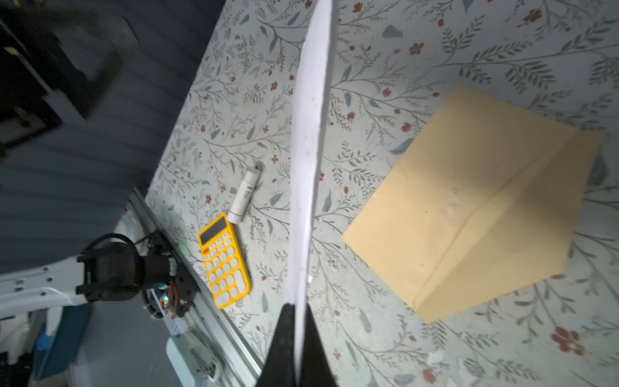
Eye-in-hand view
Question: Compute the depth of the point at x=332, y=343 in camera coordinates. (in millimetres) Roughly is fine. Number only.
Answer: 285

Question: How long would a straight line from the point at x=226, y=301 to the point at x=257, y=169 be (millimetres)? Roughly is fine. Number only.
Answer: 215

Question: What distance separates the point at x=220, y=327 from the point at x=418, y=378 (millimetres)? Roughly is fine. Number only.
Answer: 306

